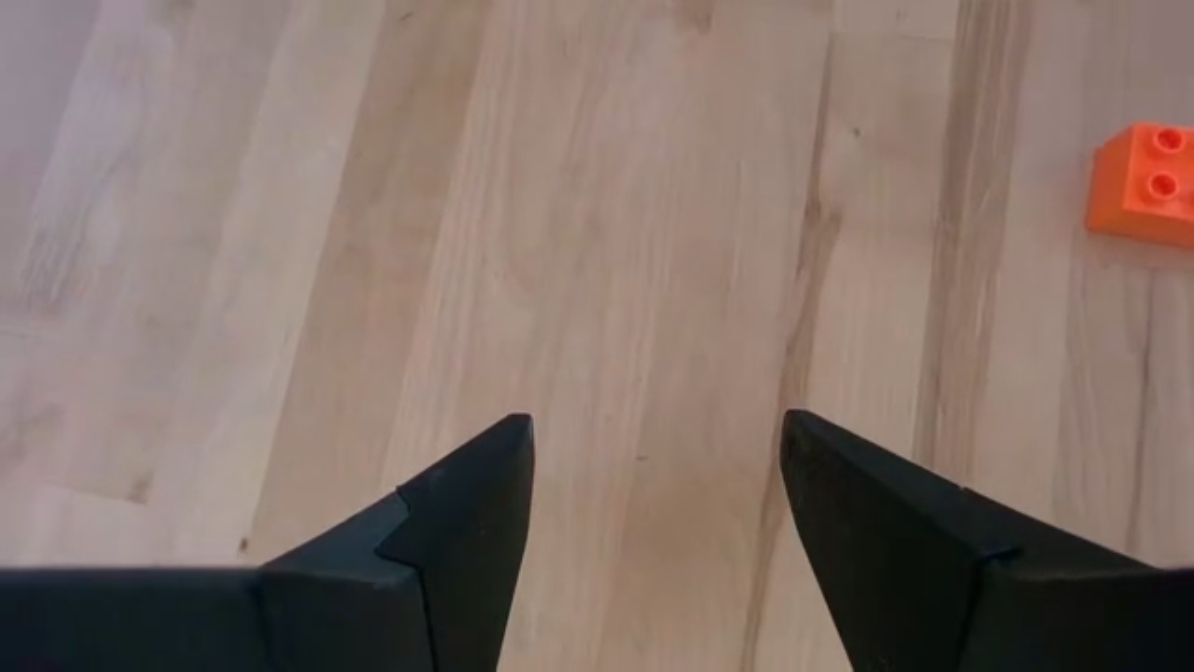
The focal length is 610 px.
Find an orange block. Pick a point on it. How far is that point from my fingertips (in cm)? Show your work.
Where the fingertips would meet: at (658, 448), depth ≈ 11.0 cm
Orange block: at (1142, 183), depth ≈ 19.2 cm
Ahead = object depth - fingertip depth = 19.2 - 11.0 = 8.2 cm
Right of the fingertips ≈ 16.4 cm
Down from the fingertips ≈ -7.0 cm
Total distance = √(ahead² + right² + down²) = √(8.2² + 16.4² + (-7.0)²) = 19.6 cm
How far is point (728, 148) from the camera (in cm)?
23.2
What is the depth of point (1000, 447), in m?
0.204
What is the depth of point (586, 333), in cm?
22.6
